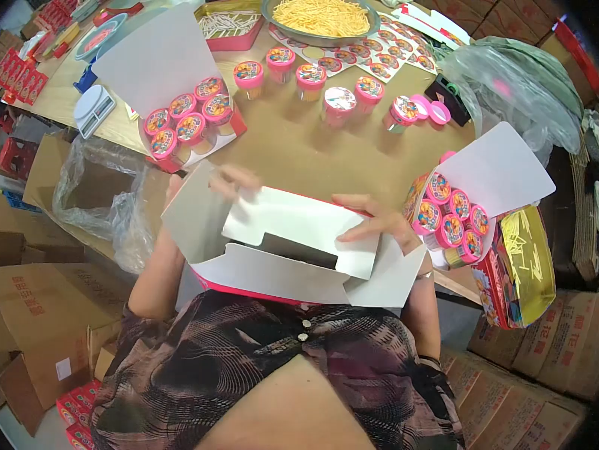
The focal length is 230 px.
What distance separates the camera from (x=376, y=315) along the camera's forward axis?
22.6 cm

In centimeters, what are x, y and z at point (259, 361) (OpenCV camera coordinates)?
(-3.4, 11.9, 17.4)

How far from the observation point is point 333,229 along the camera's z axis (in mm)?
290

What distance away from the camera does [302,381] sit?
0.169 m

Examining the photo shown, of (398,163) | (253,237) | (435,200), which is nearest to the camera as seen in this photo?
(253,237)

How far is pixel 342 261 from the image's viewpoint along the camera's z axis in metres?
0.287

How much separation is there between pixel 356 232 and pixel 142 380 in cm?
28.4

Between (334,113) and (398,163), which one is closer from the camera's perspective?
(334,113)

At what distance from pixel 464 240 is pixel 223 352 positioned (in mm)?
446

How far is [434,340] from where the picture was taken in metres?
0.293

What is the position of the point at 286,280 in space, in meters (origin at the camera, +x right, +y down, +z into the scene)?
(-0.013, 0.060, 0.244)

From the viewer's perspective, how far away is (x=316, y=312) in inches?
9.36

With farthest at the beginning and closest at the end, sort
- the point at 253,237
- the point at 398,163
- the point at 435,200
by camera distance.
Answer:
the point at 398,163, the point at 435,200, the point at 253,237

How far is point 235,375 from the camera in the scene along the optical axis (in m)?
0.155

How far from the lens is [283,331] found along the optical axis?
8.35 inches

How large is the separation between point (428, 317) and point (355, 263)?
0.153 m

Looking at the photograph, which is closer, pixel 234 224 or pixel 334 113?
pixel 234 224

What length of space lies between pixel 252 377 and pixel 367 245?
0.207m

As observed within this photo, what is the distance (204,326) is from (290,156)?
356 mm

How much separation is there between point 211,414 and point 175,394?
3.6 cm

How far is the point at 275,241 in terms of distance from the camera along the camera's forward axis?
0.268 meters

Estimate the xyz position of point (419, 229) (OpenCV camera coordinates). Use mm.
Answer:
(213, 6, 370)

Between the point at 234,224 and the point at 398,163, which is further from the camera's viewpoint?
the point at 398,163
